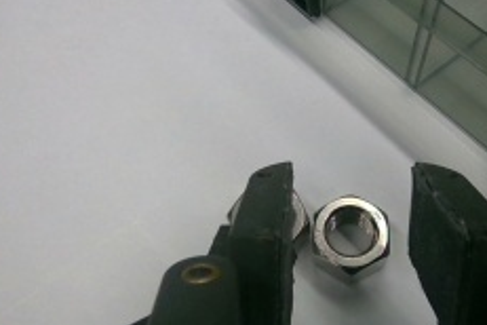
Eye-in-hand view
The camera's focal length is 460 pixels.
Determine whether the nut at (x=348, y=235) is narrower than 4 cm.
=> Yes
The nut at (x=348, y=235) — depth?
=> 14 cm
